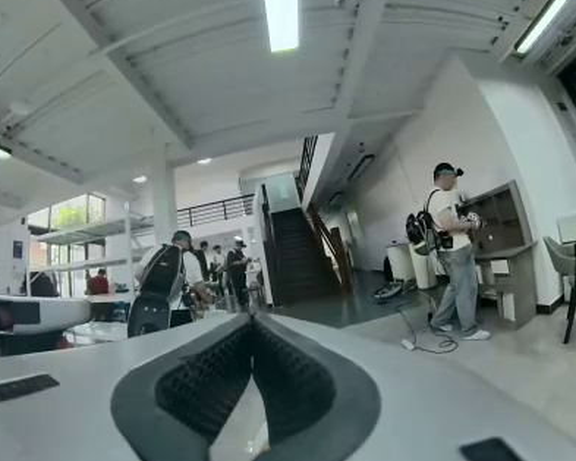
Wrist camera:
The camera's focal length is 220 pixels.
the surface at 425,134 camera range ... 3.110 metres
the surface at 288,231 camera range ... 6.345 metres
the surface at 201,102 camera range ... 2.174 metres
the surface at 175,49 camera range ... 1.405 metres
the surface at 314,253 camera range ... 6.184 metres
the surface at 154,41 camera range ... 1.258 metres
